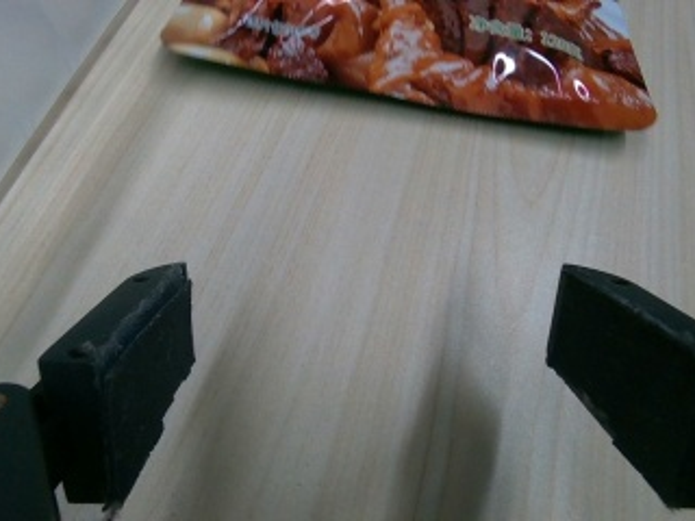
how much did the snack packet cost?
Can't tell from the photo.
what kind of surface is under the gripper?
Light wood-grain surface
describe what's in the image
Two black gripper fingers are open over a light wood-grain surface, with part of a shiny packet with a reddish-brown food picture on it at the top.
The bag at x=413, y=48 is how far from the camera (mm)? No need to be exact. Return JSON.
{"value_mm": 161}
